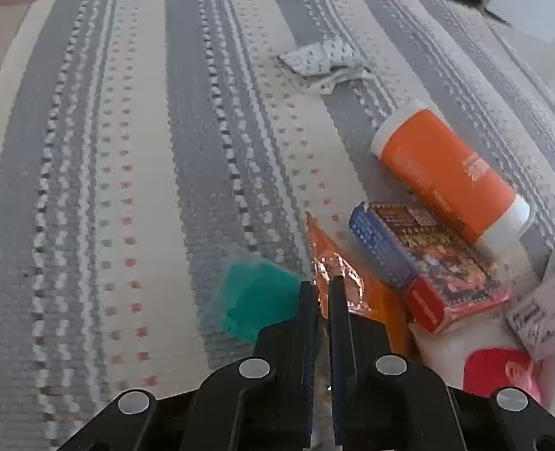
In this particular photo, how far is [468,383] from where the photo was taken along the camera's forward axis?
161 millimetres

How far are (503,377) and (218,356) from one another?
147 mm

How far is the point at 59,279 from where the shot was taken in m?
0.18

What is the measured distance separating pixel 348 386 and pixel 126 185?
18.8 cm

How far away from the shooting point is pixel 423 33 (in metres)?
0.42

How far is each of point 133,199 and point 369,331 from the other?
169mm

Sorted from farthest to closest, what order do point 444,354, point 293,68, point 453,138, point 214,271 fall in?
point 293,68 > point 453,138 > point 214,271 > point 444,354

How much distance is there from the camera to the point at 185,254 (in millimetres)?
205

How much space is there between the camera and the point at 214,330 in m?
0.19

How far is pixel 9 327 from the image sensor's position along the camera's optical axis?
15.9 centimetres

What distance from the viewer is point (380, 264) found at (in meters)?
0.21

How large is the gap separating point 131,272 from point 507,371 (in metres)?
0.21

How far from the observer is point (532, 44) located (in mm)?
564

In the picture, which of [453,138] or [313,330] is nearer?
[313,330]

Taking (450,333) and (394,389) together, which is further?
(450,333)

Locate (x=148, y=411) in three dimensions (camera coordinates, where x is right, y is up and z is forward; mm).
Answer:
(-26, -37, 67)

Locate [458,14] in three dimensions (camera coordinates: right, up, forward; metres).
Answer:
(0.281, 0.334, 0.497)
